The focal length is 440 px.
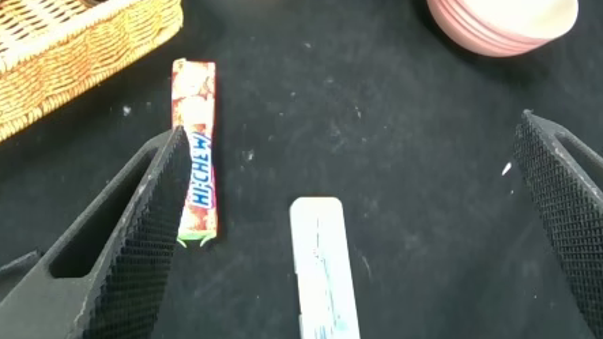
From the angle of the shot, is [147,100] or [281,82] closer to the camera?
[147,100]

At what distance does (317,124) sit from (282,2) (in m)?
0.123

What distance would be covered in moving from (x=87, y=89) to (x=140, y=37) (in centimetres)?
5.1

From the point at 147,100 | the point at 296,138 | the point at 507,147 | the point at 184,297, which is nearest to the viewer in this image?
the point at 184,297

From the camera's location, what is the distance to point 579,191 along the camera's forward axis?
9.2cm

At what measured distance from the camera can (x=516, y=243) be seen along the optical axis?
35.4cm

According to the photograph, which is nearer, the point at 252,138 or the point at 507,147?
the point at 252,138

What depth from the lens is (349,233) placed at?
31.6cm

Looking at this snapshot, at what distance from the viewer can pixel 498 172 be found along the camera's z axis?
1.241 ft

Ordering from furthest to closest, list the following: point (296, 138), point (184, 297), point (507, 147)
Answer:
1. point (507, 147)
2. point (296, 138)
3. point (184, 297)

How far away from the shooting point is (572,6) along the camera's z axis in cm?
39.0

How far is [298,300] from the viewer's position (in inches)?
11.33

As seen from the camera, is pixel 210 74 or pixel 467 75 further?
pixel 467 75

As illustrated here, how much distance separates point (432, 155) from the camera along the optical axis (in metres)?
0.364

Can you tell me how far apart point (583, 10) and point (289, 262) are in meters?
0.481

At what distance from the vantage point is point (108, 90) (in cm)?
30.7

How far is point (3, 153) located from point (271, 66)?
19.2 cm

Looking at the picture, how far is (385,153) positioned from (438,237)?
0.077 meters

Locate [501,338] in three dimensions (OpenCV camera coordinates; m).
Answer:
(0.145, 0.122, 0.317)

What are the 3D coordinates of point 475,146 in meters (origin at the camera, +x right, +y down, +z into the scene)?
(0.154, -0.021, 0.382)

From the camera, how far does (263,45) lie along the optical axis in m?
0.358

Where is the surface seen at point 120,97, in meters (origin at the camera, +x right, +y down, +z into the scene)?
(-0.125, -0.050, 0.307)

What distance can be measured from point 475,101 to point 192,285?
0.970 feet
